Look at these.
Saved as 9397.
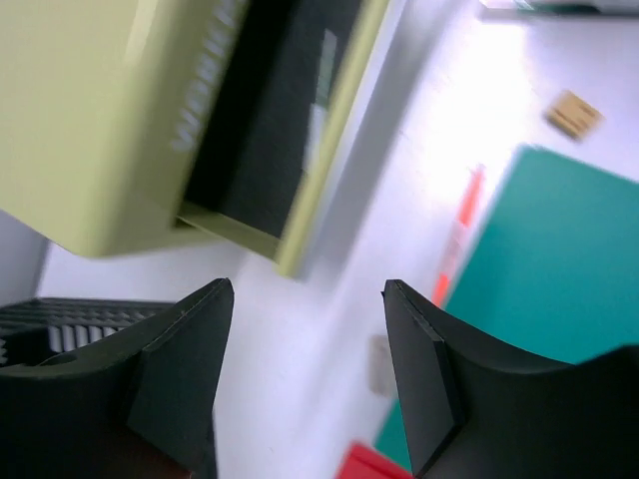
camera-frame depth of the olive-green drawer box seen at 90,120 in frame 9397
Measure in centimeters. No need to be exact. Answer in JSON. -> {"result_cm": 21}
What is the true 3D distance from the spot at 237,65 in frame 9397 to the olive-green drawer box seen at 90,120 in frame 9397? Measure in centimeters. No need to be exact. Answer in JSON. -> {"result_cm": 14}
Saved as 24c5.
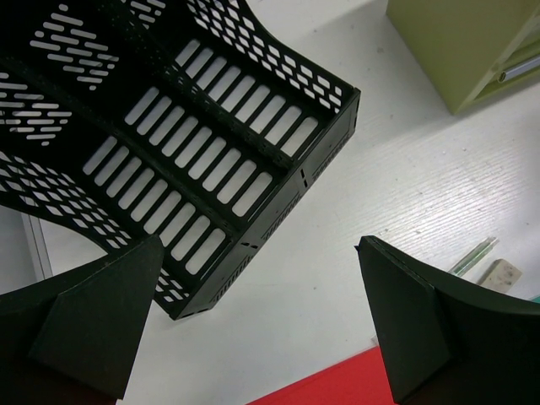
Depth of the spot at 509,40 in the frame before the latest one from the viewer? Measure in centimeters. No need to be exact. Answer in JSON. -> {"result_cm": 32}
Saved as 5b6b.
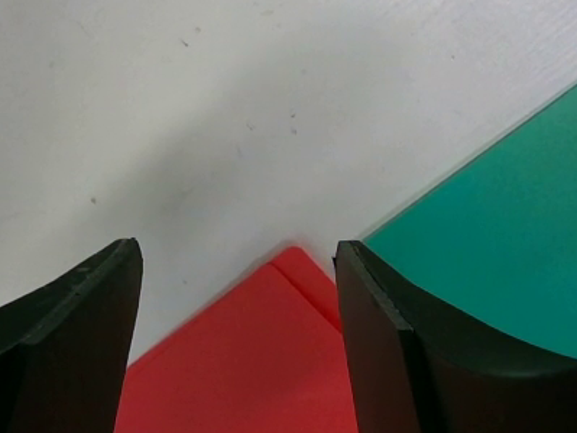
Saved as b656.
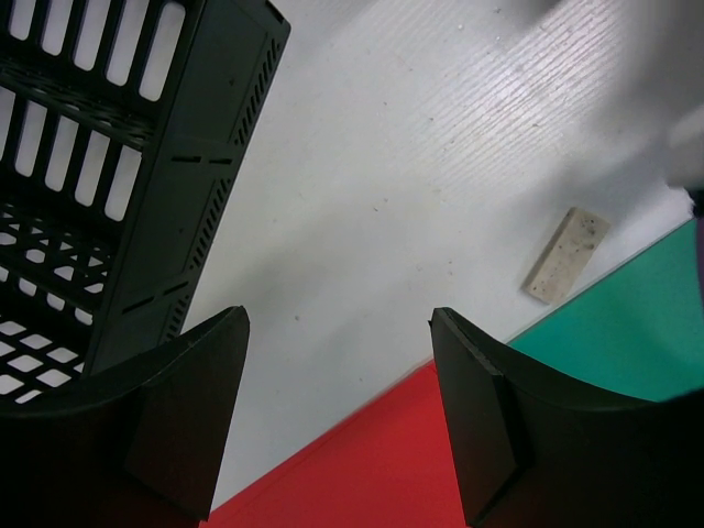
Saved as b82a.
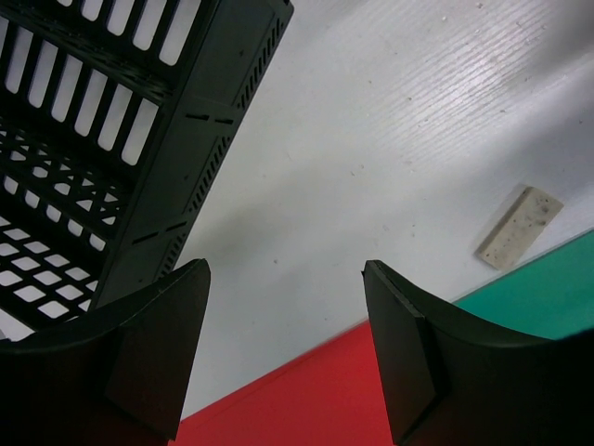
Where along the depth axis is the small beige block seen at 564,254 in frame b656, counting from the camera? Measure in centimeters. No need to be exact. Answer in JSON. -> {"result_cm": 24}
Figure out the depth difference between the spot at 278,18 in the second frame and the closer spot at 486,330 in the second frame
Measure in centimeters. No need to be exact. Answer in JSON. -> {"result_cm": 35}
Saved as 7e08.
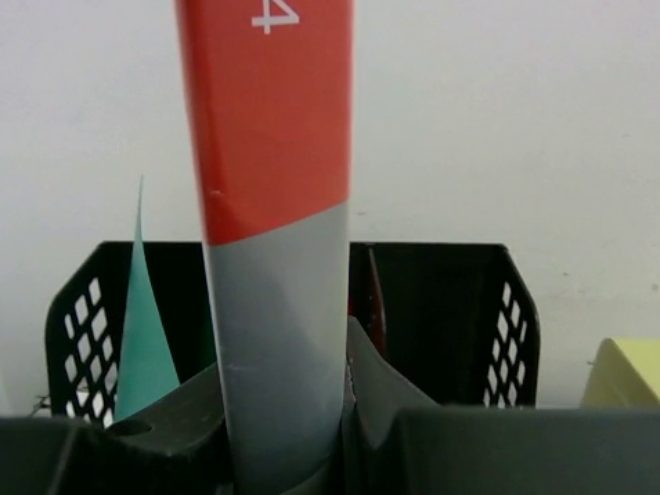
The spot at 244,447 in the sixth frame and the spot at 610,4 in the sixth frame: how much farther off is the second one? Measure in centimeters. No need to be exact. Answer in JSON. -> {"result_cm": 39}
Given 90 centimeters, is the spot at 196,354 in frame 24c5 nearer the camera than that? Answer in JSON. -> {"result": true}
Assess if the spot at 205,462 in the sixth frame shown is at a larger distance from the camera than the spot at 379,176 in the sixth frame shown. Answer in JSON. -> {"result": false}
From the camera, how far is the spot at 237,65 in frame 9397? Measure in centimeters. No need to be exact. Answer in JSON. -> {"result_cm": 30}
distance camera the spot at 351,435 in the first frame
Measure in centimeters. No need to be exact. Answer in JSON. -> {"result_cm": 39}
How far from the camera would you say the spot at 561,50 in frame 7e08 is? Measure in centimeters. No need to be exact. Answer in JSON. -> {"result_cm": 49}
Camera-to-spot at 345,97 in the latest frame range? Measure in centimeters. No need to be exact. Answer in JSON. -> {"result_cm": 7}
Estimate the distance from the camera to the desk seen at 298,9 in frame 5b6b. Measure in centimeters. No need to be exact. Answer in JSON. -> {"result_cm": 22}
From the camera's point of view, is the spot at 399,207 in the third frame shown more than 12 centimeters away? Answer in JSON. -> {"result": true}
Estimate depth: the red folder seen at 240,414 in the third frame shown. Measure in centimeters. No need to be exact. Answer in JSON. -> {"result_cm": 28}
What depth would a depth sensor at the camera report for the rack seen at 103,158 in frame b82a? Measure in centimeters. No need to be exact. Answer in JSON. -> {"result_cm": 28}
